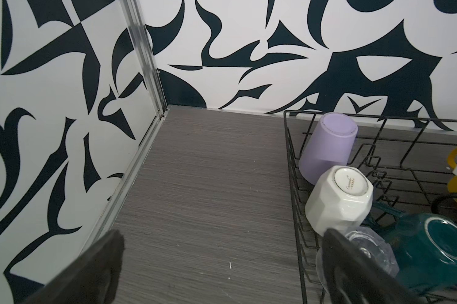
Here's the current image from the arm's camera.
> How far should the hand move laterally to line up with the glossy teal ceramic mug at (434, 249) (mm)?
right: 248 mm
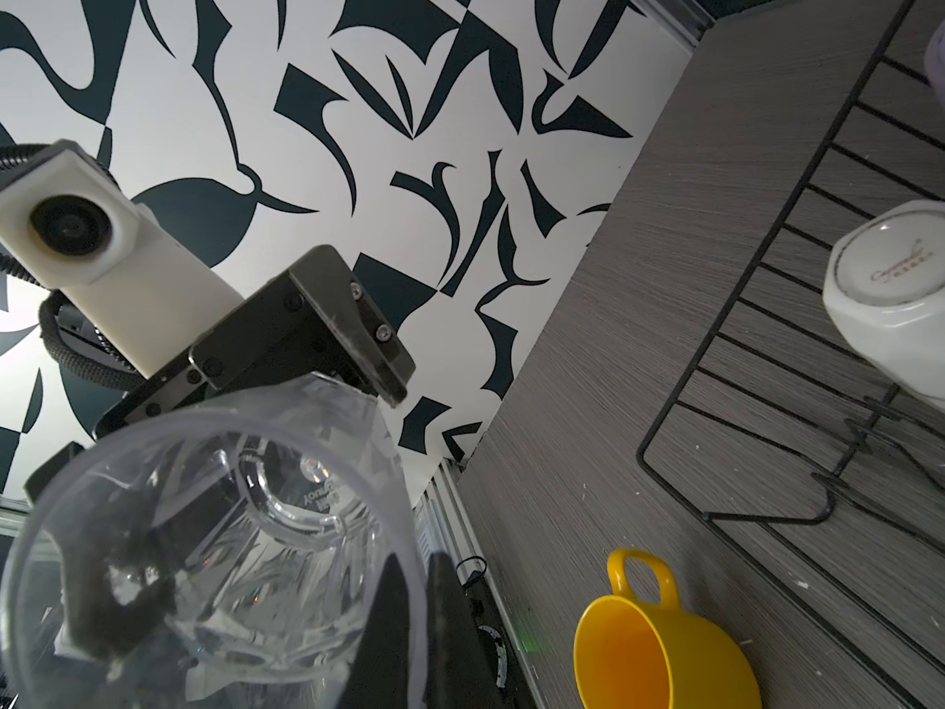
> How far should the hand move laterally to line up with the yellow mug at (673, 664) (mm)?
right: 151 mm
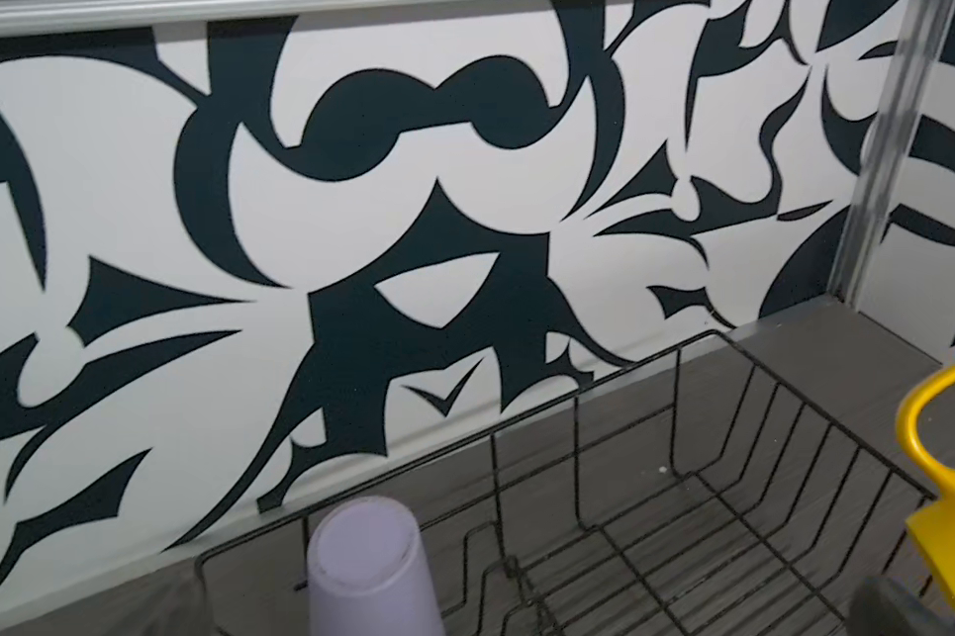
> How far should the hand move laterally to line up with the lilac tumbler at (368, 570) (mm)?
left: 76 mm
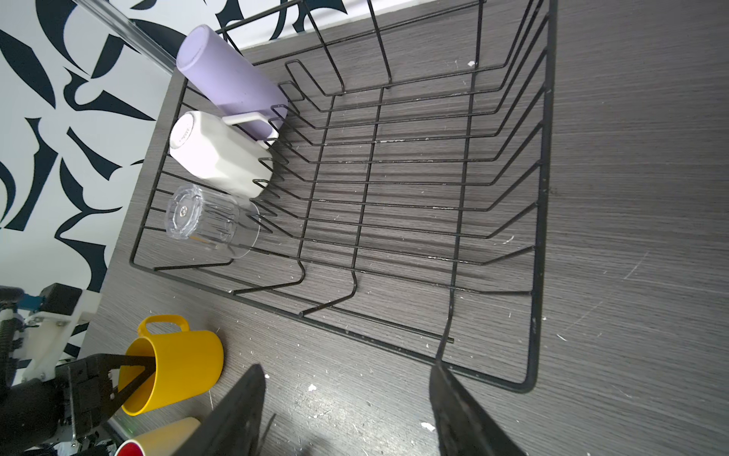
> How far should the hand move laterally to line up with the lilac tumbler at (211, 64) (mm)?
left: 165 mm
